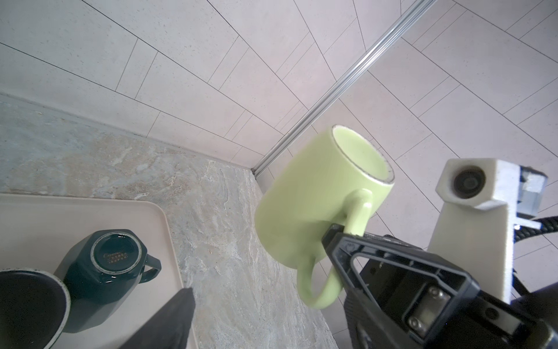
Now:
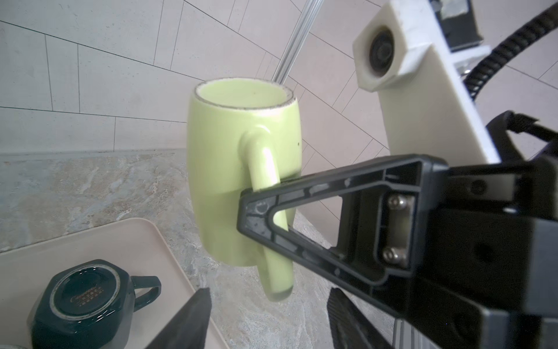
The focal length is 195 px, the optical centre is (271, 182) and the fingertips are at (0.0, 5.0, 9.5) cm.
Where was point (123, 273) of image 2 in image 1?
[144, 248]
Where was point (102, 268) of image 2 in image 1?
[131, 238]
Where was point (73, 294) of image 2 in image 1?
[106, 251]
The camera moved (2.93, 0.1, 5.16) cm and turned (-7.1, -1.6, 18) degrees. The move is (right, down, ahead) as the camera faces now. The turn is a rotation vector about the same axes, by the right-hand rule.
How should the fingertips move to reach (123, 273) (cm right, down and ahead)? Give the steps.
Same point in image 1: (144, 248)
Lens distortion: small
Corrected for the turn = (144, 248) rotated by (7.1, 1.6, -18) degrees = (178, 254)
Shift in x = 178 - 123 = 55 px
Pixels from centre = 178 - 271 = -93 px
Depth = (focal length * move right - pixels from centre * move ahead) / shift = (195 * 2.93 - (-93) * 5.16) / 55 = (571.35 - (-479.88)) / 55 = 1051.23 / 55 = 19.1 cm
Right of the camera ≈ -14.5 cm
Down from the camera ≈ 8.3 cm
From the fingertips = (right, down, depth) - fingertips = (-14.5, 8.3, 19.1) - (0.0, 5.0, 9.5) = (-14.5, 3.3, 9.6) cm
Is that point where the fingertips would close? no
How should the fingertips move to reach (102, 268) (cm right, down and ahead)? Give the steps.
Same point in image 1: (131, 238)
Lens distortion: small
Corrected for the turn = (131, 238) rotated by (7.1, 1.6, -18) degrees = (163, 249)
Shift in x = 163 - 102 = 61 px
Pixels from centre = 163 - 271 = -108 px
Depth = (focal length * move right - pixels from centre * move ahead) / shift = (195 * 2.93 - (-108) * 5.16) / 61 = (571.35 - (-557.28)) / 61 = 1128.63 / 61 = 18.5 cm
Right of the camera ≈ -16.1 cm
Down from the camera ≈ 7.5 cm
From the fingertips = (right, down, depth) - fingertips = (-16.1, 7.5, 18.5) - (0.0, 5.0, 9.5) = (-16.1, 2.5, 9.0) cm
Is that point where the fingertips would close? no
